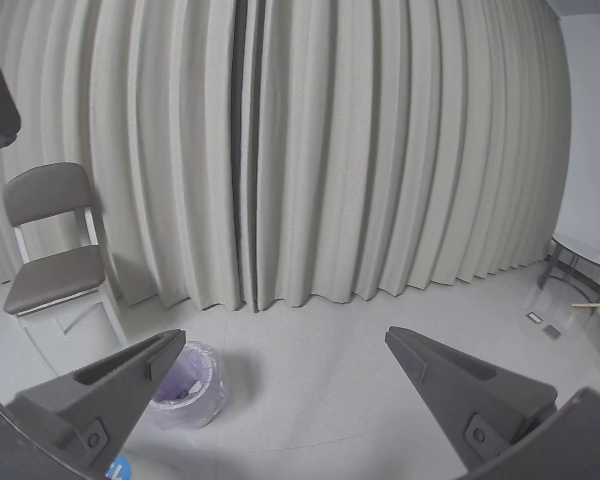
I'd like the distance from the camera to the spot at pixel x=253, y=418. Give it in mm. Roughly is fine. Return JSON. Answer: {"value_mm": 619}
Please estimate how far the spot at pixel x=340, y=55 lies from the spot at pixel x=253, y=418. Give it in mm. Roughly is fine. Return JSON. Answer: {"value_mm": 1451}
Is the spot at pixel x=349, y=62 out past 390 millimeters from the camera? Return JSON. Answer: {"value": true}
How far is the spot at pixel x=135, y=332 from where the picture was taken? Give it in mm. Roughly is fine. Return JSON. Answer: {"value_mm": 849}
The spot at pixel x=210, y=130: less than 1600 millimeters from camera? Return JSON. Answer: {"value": true}
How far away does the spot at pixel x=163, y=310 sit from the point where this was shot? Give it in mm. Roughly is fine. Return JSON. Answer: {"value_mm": 1021}
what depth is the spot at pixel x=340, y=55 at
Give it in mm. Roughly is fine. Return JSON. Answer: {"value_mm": 750}
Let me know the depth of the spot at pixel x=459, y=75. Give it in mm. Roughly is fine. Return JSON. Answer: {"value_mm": 809}
